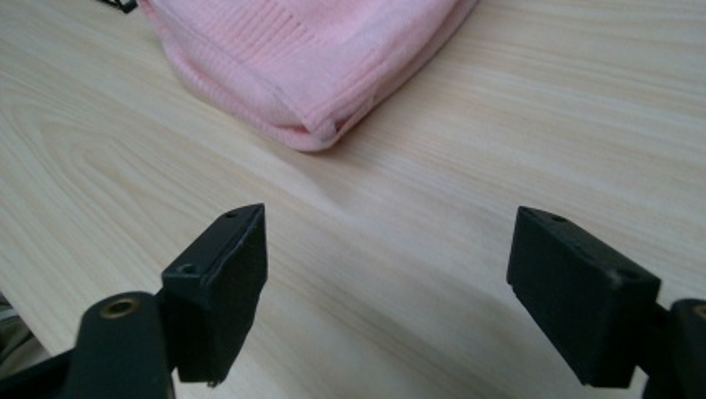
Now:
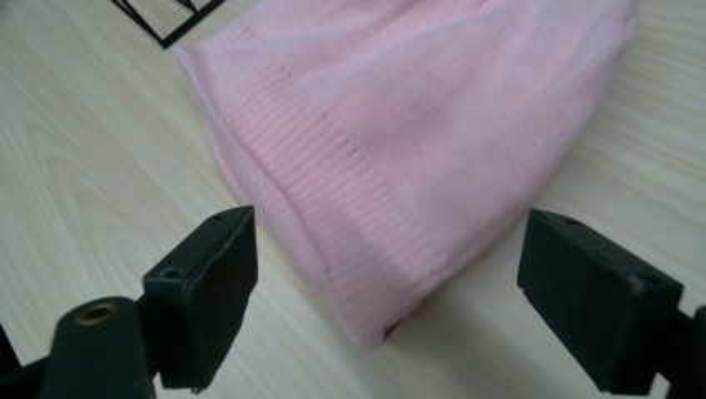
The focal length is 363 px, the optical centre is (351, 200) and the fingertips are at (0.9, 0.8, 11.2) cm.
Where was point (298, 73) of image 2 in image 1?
out of view
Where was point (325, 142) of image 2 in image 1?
[272, 19]
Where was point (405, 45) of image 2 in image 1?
out of view
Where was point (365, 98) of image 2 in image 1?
out of view
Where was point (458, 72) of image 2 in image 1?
out of view
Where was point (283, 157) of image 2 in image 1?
[237, 39]
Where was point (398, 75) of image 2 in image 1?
out of view
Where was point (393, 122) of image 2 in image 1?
out of view
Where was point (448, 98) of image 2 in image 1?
out of view
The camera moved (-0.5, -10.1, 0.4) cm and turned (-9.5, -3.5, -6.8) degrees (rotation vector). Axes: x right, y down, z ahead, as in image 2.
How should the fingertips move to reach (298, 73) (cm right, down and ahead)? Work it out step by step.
In image 1: out of view, so can't triangulate
Depth: about 18.2 cm
Right of the camera = (x - centre x) * depth / focal length = (298 - 351) * 18.2 / 363 = -2.7 cm
Down from the camera = (y - centre y) * depth / focal length = (73 - 200) * 18.2 / 363 = -6.4 cm
Offset = (right, down, depth) - fingertips = (-2.7, -6.4, 18.2) - (0.9, 0.8, 11.2) = (-3.6, -7.2, 7.0) cm
Would the fingertips close on that exact spot? no
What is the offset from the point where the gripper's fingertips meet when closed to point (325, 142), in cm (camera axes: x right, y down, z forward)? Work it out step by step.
In image 1: (272, 19)
Lens distortion: small
Corrected for the turn = (272, 19) rotated by (9.5, 3.5, 6.8) degrees = (316, -69)
Disparity in y = -69 - 142 = -211 px
Pixels from centre = -69 - 200 = -269 px
Depth = (focal length * move down - pixels from centre * move ahead) / disparity = (363 * (-10.1) - (-269) * 0.4) / (-211) = (-3666.3 - (-107.6)) / (-211) = -3558.7 / (-211) = 16.9 cm
Right of the camera = (x - centre x) * depth / focal length = (325 - 351) * 16.9 / 363 = -1.2 cm
Down from the camera = (y - centre y) * depth / focal length = (142 - 200) * 16.9 / 363 = -2.7 cm
Offset = (right, down, depth) - fingertips = (-1.2, -2.7, 16.9) - (0.9, 0.8, 11.2) = (-2.1, -3.5, 5.7) cm
Would the fingertips close on that exact spot? no
